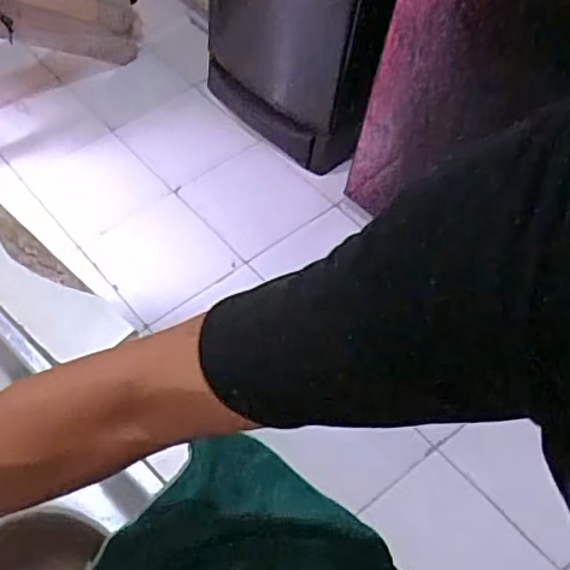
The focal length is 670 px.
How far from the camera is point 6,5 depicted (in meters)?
1.454

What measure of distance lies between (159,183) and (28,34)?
18.79 inches

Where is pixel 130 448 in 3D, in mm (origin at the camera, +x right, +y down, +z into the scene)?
(-88, 93, 370)

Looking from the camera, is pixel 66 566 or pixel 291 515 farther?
pixel 66 566

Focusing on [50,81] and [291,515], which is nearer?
[291,515]

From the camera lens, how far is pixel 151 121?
172.2cm

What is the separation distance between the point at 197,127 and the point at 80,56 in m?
0.359

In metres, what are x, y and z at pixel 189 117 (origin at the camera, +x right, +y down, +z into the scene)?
(-0.258, -0.442, 1.759)

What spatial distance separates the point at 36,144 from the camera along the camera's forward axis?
1651mm

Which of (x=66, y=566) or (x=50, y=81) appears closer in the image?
(x=66, y=566)

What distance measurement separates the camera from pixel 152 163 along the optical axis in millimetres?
1662

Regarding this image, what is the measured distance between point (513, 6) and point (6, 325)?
3.163 ft

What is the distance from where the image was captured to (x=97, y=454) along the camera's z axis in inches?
14.39

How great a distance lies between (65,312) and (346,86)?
3.842 ft

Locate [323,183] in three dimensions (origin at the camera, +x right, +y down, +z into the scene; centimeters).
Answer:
(8.2, -24.8, 169.3)

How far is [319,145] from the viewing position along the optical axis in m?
1.702

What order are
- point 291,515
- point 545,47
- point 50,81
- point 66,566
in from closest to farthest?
1. point 291,515
2. point 66,566
3. point 545,47
4. point 50,81

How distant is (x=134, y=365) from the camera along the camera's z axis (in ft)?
1.149

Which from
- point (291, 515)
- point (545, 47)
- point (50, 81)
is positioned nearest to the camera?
point (291, 515)

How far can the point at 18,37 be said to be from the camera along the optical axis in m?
1.543

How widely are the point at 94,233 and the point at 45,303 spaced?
3.587ft

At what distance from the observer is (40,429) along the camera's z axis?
345 mm

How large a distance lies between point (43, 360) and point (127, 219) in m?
1.140
